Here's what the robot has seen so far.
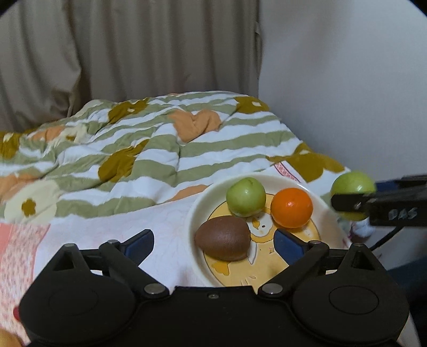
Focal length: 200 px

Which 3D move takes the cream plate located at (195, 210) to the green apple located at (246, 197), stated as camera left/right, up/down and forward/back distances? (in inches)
right: 2.5 inches, up: 0.6 inches and forward: 0.1 inches

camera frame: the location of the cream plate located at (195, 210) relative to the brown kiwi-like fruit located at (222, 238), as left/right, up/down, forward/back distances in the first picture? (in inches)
left: 1.3 inches, up: 1.0 inches and forward: 1.4 inches

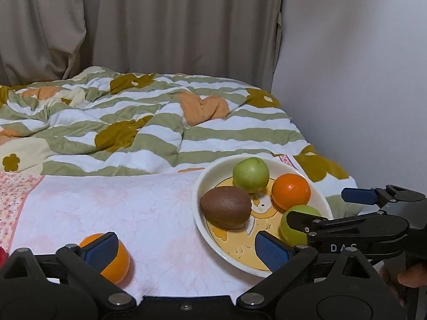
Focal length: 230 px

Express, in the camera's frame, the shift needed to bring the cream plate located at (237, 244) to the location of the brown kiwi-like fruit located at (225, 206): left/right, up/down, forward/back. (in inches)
left: 0.6 inches, up: 1.9 inches and back: 0.0 inches

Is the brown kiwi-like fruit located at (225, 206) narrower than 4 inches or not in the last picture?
yes

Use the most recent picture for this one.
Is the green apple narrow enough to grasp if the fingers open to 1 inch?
no

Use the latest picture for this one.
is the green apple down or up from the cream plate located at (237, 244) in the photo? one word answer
up

